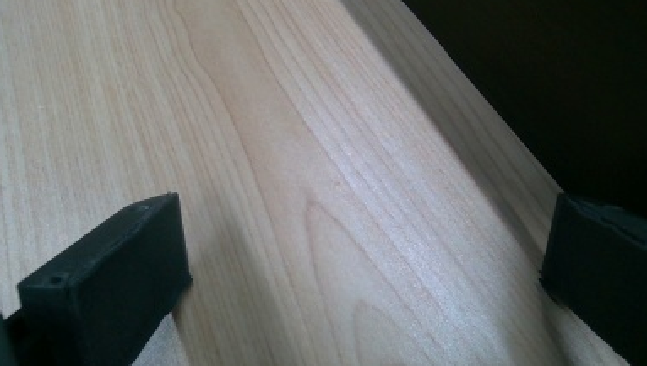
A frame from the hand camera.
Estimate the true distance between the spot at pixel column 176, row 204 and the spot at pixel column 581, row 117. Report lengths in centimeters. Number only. 9.9
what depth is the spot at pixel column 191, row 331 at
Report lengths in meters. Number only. 0.091
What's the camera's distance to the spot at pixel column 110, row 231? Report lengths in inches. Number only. 2.7
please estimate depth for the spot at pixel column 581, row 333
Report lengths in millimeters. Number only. 87
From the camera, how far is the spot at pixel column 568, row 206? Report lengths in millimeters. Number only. 71
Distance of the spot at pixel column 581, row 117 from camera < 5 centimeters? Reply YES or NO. NO
